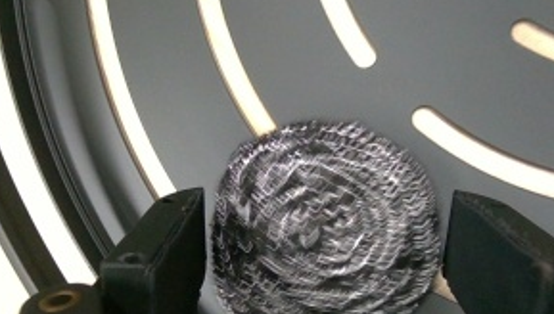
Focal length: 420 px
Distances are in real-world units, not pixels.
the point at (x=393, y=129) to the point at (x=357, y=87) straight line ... 2cm.
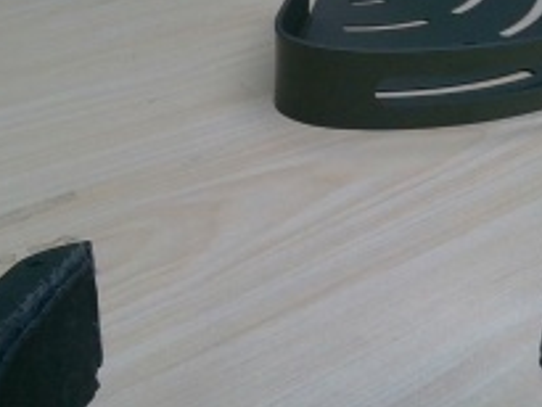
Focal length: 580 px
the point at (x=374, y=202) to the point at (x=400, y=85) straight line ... 7cm.
